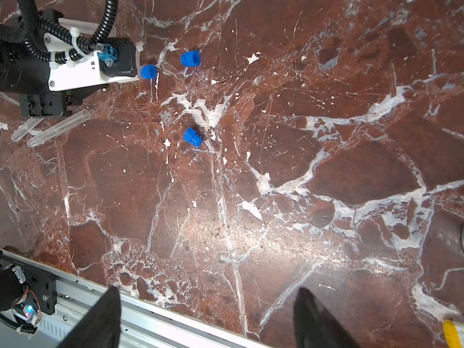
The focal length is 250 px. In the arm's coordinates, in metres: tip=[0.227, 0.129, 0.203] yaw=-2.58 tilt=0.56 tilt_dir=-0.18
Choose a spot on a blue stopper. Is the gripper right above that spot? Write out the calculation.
Blue stopper: at (190, 58)
Going straight down, the gripper lands at: (283, 189)
Offset right in the image ≈ -0.106 m
Offset up in the image ≈ 0.135 m
Image right, in the arm's axes = (cos(yaw), sin(yaw)) = (cos(-2.58), sin(-2.58)) = (-0.846, -0.533)
Image up, in the arm's axes = (-sin(yaw), cos(yaw)) = (0.533, -0.846)
Move = offset right × image right + offset up × image up = -0.106 × (-0.846, -0.533) + 0.135 × (0.533, -0.846) = (0.162, -0.058) m
Target = tip + move = (0.227, 0.129) + (0.162, -0.058) = (0.389, 0.071) m
Distance to move = √(0.162² + (-0.058)²) = 0.172 m
Lined up (within 0.02 m)? 0.172 ≥ 0.02, so no
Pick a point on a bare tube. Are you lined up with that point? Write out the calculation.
Bare tube: at (81, 117)
Going straight down, the gripper lands at: (283, 189)
Offset right in the image ≈ -0.294 m
Offset up in the image ≈ 0.075 m
Image right, in the arm's axes = (cos(yaw), sin(yaw)) = (cos(-2.58), sin(-2.58)) = (-0.846, -0.533)
Image up, in the arm's axes = (-sin(yaw), cos(yaw)) = (0.533, -0.846)
Move = offset right × image right + offset up × image up = -0.294 × (-0.846, -0.533) + 0.075 × (0.533, -0.846) = (0.289, 0.093) m
Target = tip + move = (0.227, 0.129) + (0.289, 0.093) = (0.516, 0.222) m
Distance to move = √(0.289² + 0.093²) = 0.304 m
Lined up (within 0.02 m)? 0.304 ≥ 0.02, so no
